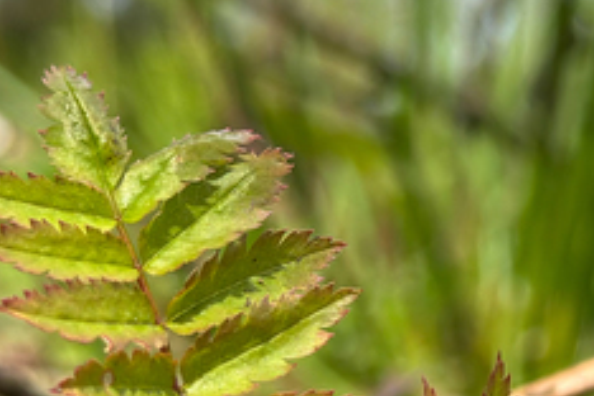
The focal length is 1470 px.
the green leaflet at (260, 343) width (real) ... 0.9 centimeters
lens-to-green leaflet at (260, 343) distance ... 19.2 centimeters
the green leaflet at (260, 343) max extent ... 2.5 centimeters
